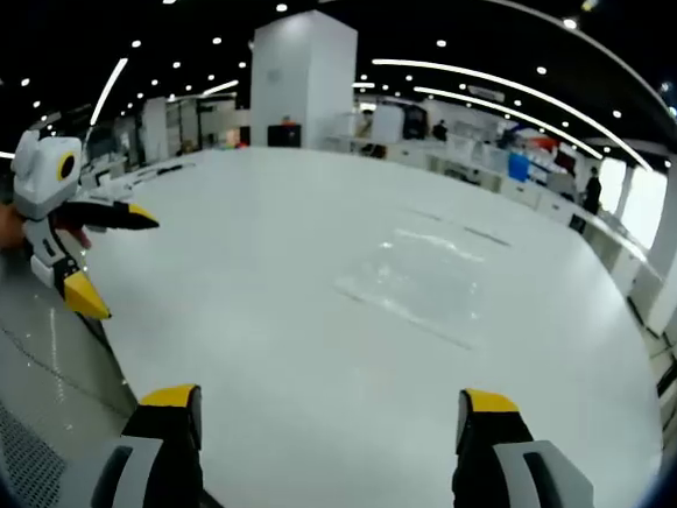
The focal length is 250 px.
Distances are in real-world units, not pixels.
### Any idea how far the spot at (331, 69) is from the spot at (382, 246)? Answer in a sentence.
They're about 263.4 cm apart.

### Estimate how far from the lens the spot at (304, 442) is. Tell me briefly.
13.3 cm, roughly.

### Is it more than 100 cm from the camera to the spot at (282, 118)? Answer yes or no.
yes

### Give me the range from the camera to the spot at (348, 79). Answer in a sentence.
It's roughly 231.9 cm from the lens.

